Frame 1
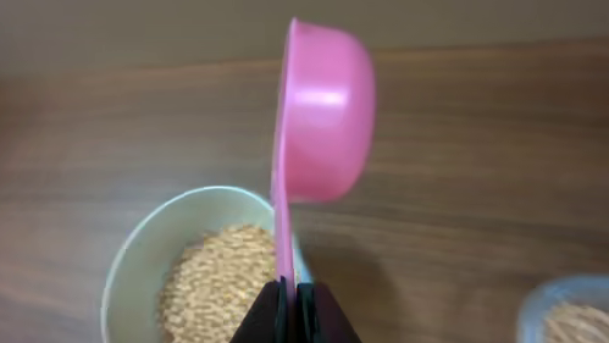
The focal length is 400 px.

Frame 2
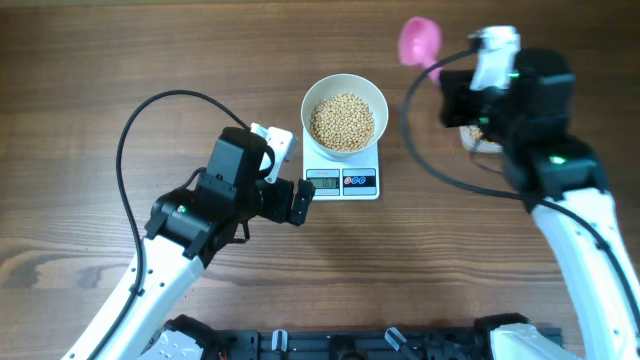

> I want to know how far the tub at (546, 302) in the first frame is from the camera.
26.3 cm
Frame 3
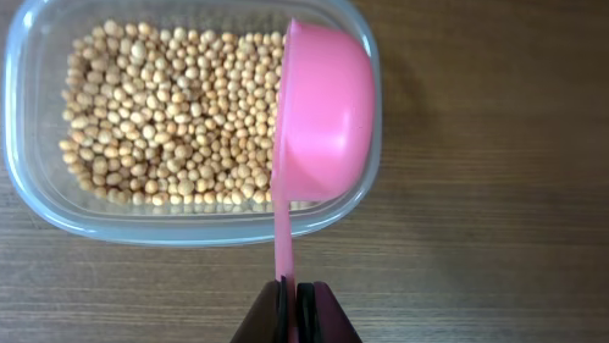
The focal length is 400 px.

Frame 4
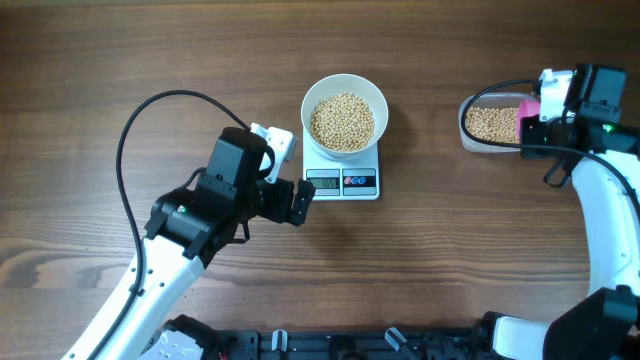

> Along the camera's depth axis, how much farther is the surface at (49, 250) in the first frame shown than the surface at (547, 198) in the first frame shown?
13.9 cm
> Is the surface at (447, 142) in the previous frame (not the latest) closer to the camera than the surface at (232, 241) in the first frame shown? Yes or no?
yes
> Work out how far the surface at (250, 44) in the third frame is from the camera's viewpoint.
21.1 cm
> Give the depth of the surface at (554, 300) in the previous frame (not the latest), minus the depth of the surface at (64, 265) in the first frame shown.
-19.7 cm
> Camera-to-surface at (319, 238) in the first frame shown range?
40.8 cm
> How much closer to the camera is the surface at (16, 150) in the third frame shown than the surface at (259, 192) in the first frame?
30.3 cm
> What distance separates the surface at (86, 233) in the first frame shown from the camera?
50.0 cm
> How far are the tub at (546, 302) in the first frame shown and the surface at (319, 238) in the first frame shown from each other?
20.5 cm
